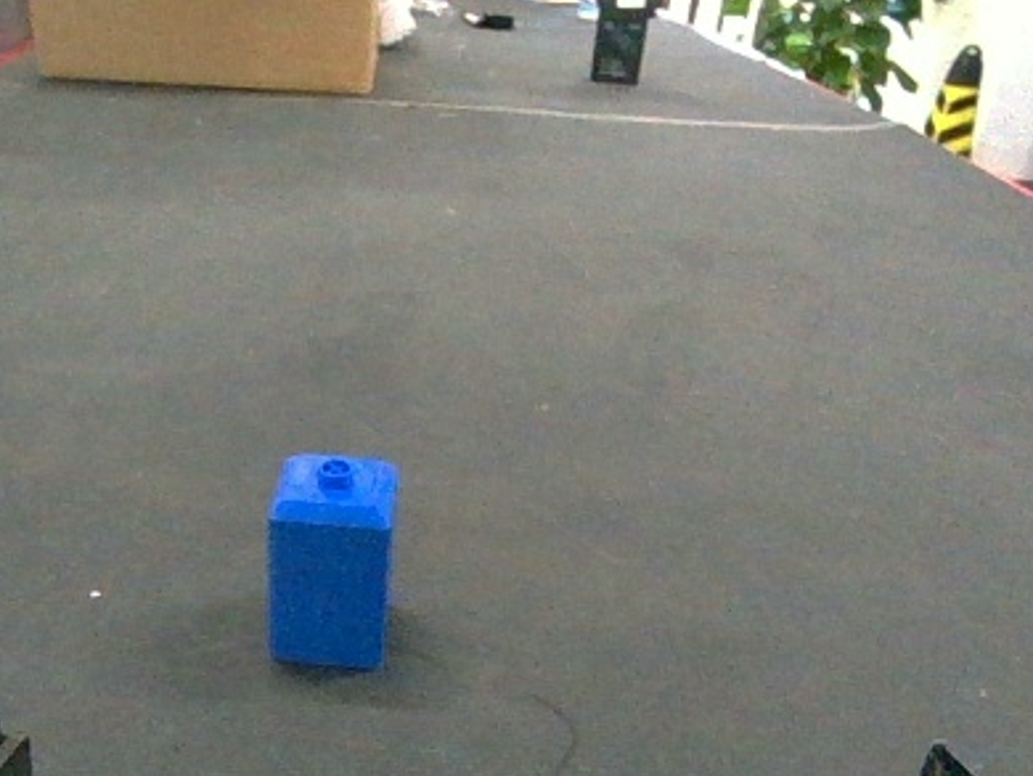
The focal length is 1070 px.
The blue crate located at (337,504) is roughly 0.045 m across.
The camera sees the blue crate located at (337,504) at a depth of 0.393 m.
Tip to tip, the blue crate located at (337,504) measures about 0.084 m.
